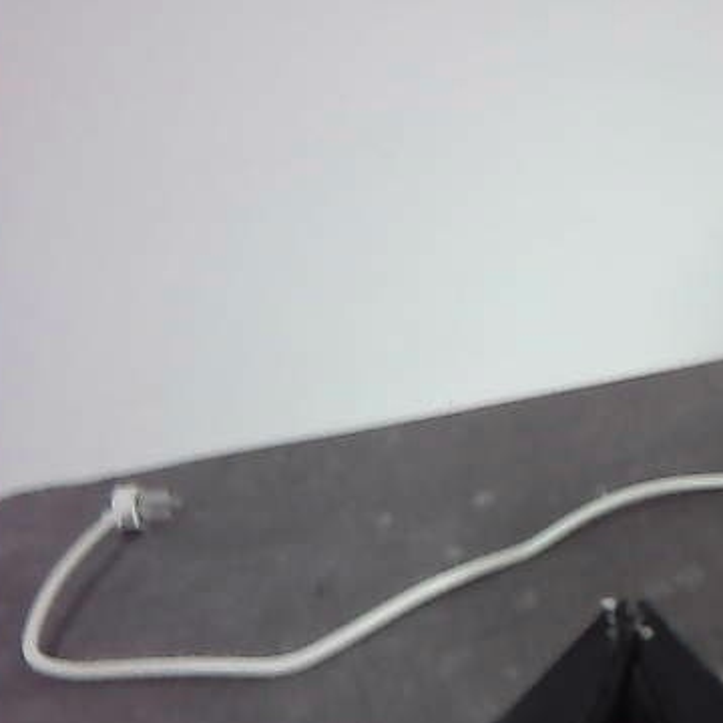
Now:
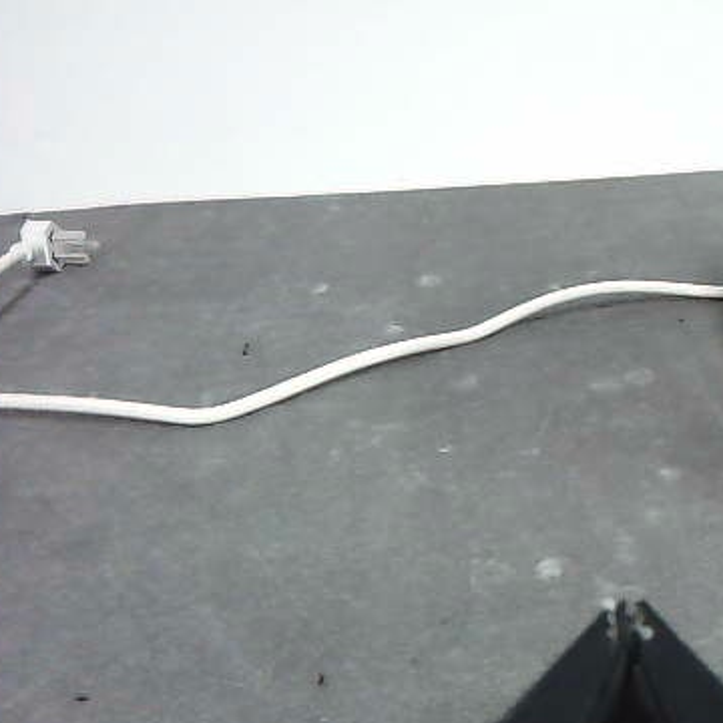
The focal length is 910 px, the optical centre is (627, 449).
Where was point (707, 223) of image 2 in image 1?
out of view
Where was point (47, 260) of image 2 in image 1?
[135, 522]
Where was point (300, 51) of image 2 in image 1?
[352, 304]
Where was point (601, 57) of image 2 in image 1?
[621, 272]
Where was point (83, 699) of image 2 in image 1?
out of view
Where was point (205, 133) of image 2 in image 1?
[272, 385]
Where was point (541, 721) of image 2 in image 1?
on the gripper
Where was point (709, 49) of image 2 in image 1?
[719, 252]
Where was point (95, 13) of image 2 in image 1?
[170, 295]
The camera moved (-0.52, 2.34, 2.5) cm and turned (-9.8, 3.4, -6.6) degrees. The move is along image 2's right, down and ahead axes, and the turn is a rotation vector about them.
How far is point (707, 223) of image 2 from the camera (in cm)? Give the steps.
Match in image 1: out of view, so can't triangulate
Estimated depth: about 64.5 cm
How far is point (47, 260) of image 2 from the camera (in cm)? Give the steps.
Match in image 1: (135, 522)
Lens distortion: small
With the camera's turn undone = (135, 522) rotated by (9.8, -3.4, 6.6) degrees = (63, 303)
Disparity in y = 303 - 260 = 43 px
Pixels from centre = 303 - 449 = -146 px
Depth = (focal length * move down - pixels from centre * move ahead) / disparity = (910 * 2.34 - (-146) * 2.5) / 43 = (2129.4 - (-365)) / 43 = 2494.4 / 43 = 58.0 cm
